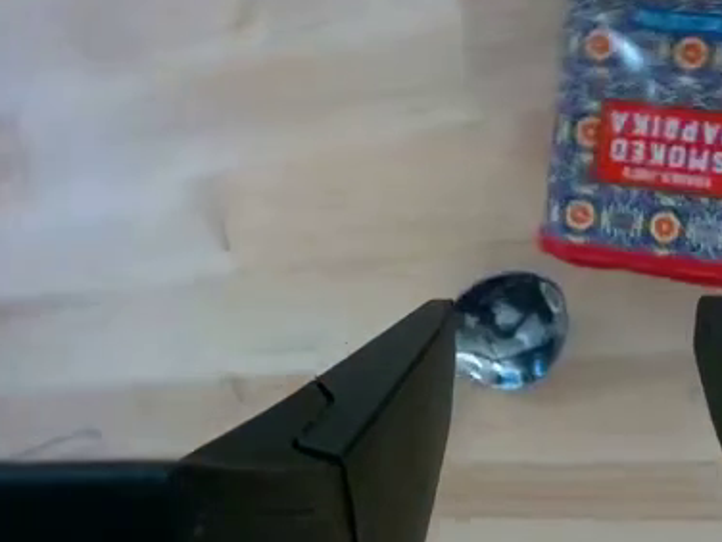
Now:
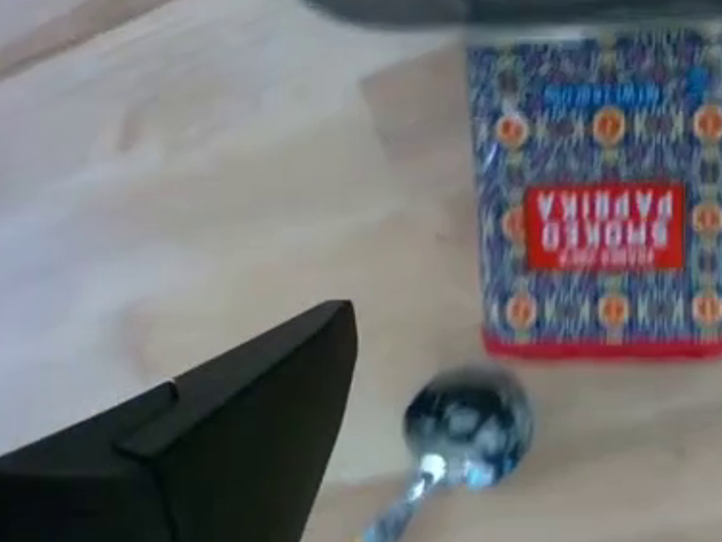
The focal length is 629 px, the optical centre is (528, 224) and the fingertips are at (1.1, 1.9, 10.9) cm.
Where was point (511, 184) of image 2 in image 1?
[590, 95]
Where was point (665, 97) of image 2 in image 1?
out of view
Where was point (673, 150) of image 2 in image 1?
out of view
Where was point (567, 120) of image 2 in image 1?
[654, 42]
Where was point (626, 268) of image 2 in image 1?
[684, 190]
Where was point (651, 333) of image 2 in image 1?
[696, 254]
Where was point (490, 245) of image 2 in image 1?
[561, 149]
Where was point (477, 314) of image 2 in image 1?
[535, 218]
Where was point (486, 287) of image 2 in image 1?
[551, 187]
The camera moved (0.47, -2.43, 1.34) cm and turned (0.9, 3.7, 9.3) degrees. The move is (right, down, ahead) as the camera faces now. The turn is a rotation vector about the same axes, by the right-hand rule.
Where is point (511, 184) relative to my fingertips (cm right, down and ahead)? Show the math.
Match in image 1: (590, 95)
Lens distortion: small
Corrected for the turn = (590, 95) rotated by (-0.9, -3.7, -9.3) degrees = (529, 101)
Parallax in y = 101 − 184 = -83 px
Pixels from centre = 101 − 224 = -123 px
Depth = (focal length × move down − pixels from centre × move ahead) / parallax = (629 × (-2.43) − (-123) × 1.34) / (-83) = (-1528.47 − (-164.82)) / (-83) = -1363.65 / (-83) = 16.4 cm
Right of the camera = (x − centre x) × depth / focal length = (511 − 528) × 16.4 / 629 = -0.4 cm
Down from the camera = (y − centre y) × depth / focal length = (184 − 224) × 16.4 / 629 = -1.0 cm
From the fingertips = (right, down, depth) − fingertips = (-0.4, -1.0, 16.4) − (1.1, 1.9, 10.9) = (-1.5, -2.9, 5.5) cm
Is that point where the fingertips would close? no
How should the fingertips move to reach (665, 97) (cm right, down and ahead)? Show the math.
Match in image 1: out of view, so can't triangulate
Depth ≈ 15.5 cm
Right of the camera = (x − centre x) × depth / focal length = (665 − 528) × 15.5 / 629 = 3.4 cm
Down from the camera = (y − centre y) × depth / focal length = (97 − 224) × 15.5 / 629 = -3.1 cm
From the fingertips = (right, down, depth) − fingertips = (3.4, -3.1, 15.5) − (1.1, 1.9, 10.9) = (2.3, -5.0, 4.6) cm
Is that point where the fingertips would close? no
